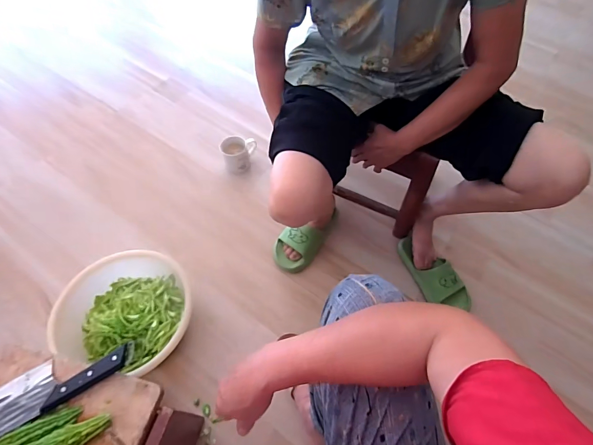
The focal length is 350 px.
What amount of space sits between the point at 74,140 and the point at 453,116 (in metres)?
1.16

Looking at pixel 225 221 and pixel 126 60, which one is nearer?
pixel 225 221

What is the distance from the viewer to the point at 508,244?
941 millimetres

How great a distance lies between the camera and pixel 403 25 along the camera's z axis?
1.865ft

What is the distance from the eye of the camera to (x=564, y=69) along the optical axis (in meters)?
1.42

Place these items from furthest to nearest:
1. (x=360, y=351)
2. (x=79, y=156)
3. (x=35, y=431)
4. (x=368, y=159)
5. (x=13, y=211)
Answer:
(x=79, y=156) → (x=13, y=211) → (x=368, y=159) → (x=35, y=431) → (x=360, y=351)

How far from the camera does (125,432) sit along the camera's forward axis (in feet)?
1.82

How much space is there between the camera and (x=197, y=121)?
1.22 metres

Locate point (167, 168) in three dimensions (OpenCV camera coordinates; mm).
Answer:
(-398, -167, 1113)

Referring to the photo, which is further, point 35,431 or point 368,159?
point 368,159

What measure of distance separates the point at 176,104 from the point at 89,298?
0.73 meters

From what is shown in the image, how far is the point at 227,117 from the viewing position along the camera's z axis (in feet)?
4.04

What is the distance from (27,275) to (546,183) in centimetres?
120.5

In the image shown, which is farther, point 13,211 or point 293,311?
point 13,211

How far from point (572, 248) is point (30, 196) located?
1598mm

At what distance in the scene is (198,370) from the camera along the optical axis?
32.48 inches

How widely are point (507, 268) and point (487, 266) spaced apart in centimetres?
5.0

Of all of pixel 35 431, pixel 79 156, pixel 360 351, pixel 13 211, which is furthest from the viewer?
pixel 79 156

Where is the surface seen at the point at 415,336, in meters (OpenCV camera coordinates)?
(0.122, 0.116, 0.345)

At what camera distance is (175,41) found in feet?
5.17

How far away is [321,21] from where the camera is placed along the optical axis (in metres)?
0.61

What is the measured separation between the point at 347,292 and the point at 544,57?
176.4 centimetres

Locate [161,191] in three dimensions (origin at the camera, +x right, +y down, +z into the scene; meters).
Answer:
(-0.400, -0.092, 1.065)
